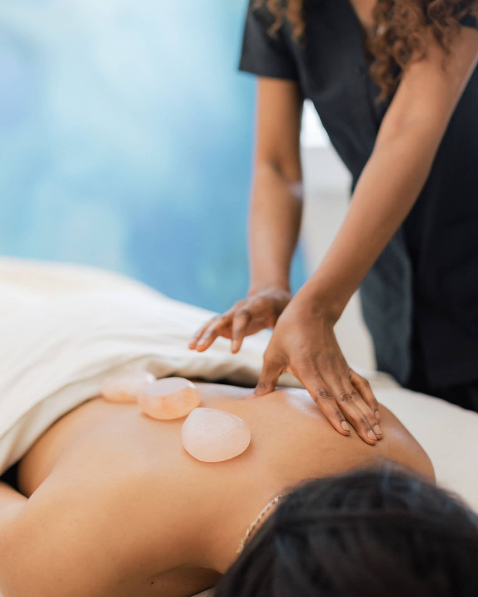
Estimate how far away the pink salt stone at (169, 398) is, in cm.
80.8
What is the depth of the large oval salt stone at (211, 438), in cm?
68.3
